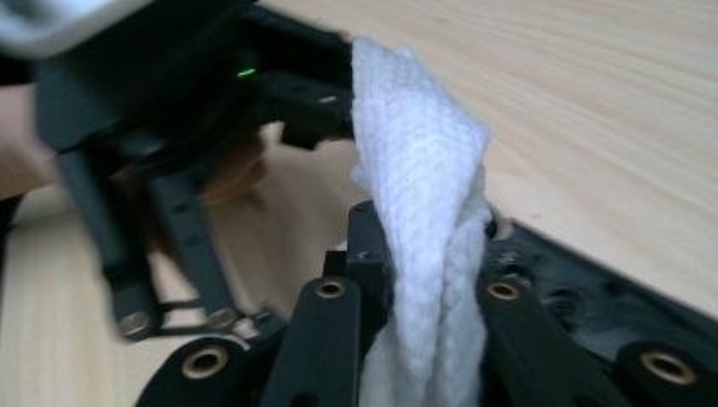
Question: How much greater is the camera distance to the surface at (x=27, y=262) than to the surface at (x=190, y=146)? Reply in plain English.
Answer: Looks like 10.8 centimeters.

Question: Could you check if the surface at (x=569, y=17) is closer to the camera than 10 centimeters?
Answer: No

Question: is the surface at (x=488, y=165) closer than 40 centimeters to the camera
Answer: Yes

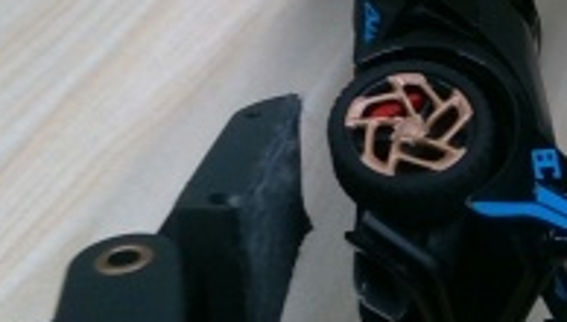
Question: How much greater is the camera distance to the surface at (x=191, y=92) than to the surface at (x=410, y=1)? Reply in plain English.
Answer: Looks like 8.3 centimeters.

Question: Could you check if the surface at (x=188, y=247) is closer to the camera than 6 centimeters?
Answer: No

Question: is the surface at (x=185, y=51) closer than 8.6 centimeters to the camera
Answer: No

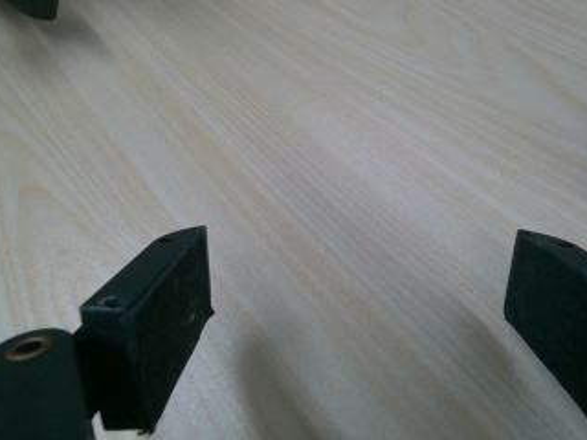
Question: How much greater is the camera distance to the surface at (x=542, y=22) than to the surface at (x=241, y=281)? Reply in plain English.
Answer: Looks like 3.9 centimeters.

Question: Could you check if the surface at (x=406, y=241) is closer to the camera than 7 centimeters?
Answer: No

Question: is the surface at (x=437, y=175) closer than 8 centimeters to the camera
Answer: No

